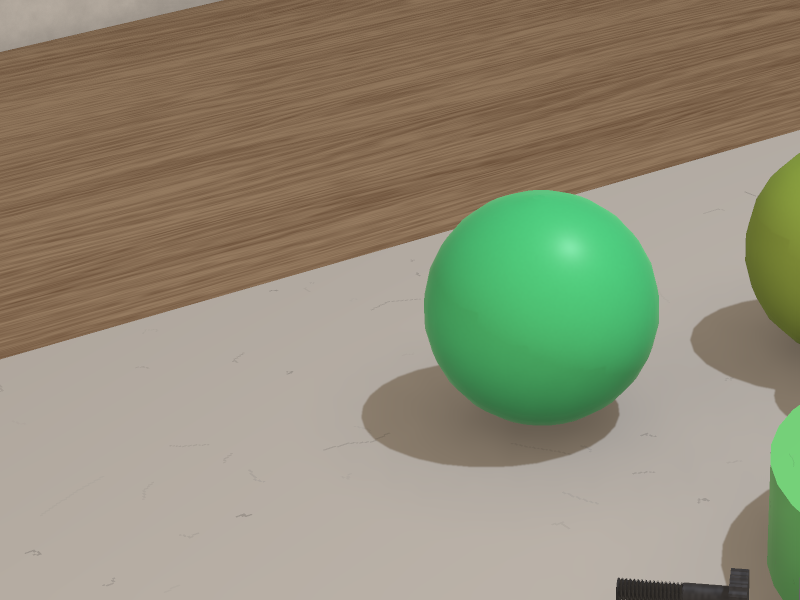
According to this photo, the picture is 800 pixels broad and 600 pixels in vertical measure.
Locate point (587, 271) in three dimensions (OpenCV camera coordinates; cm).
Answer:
(4.3, -0.7, 44.0)

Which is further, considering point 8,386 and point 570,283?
point 8,386

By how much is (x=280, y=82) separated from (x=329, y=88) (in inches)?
3.85

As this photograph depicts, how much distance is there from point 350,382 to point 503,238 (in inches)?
2.90

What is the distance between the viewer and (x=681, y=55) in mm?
3337

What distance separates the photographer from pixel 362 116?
122.47 inches

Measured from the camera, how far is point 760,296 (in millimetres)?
490

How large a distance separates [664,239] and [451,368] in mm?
143

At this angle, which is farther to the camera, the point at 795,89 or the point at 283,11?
the point at 283,11

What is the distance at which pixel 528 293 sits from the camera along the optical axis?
0.438 meters

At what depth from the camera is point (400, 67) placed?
335.0cm

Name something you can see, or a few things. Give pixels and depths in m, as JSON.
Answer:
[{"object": "ball", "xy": [541, 307], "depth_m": 0.438}]

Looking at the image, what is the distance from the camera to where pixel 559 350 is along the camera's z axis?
439 mm

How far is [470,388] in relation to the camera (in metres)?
0.454

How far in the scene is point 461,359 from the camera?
0.449 metres

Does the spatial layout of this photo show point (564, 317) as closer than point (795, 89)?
Yes

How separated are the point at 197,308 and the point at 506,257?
0.438 ft

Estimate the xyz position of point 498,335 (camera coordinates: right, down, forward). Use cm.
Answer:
(2.3, 0.8, 44.1)
